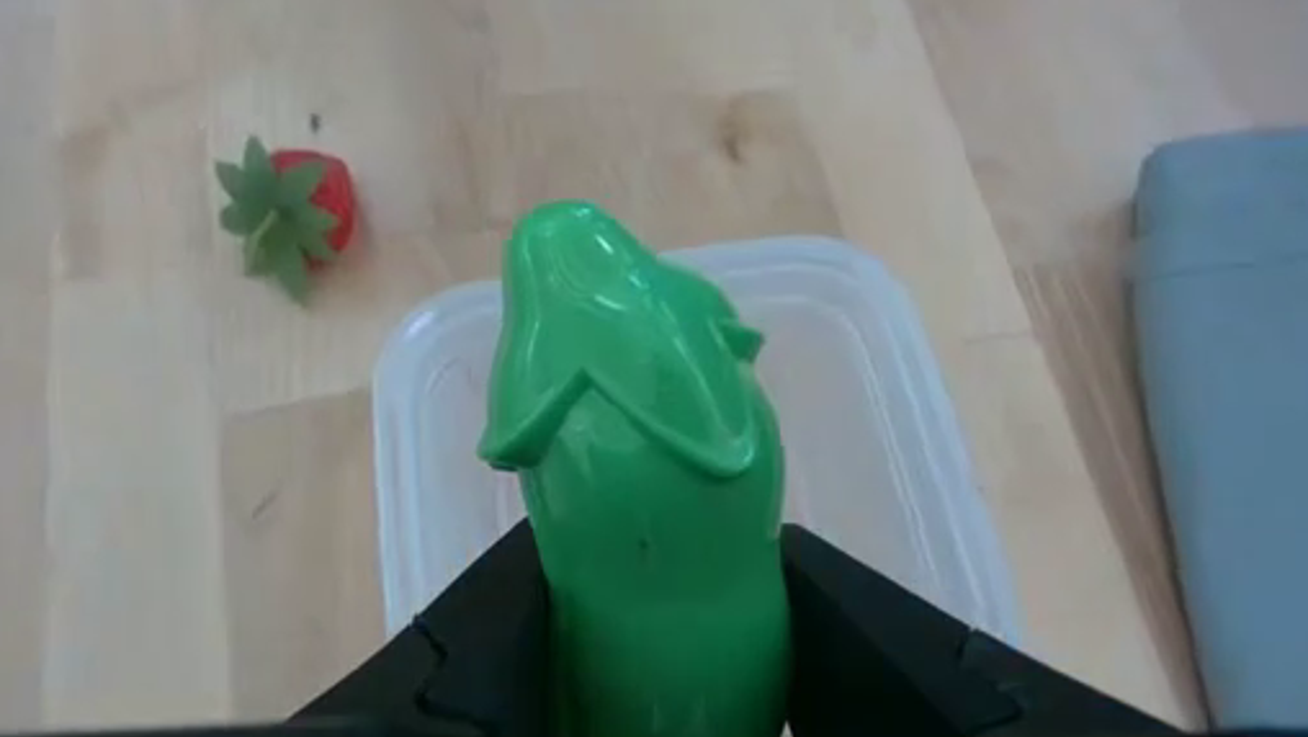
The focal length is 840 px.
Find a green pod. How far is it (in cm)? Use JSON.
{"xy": [632, 532], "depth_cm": 8.6}
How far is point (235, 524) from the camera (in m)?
0.225
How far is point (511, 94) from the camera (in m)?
0.273
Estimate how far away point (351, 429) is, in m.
0.234
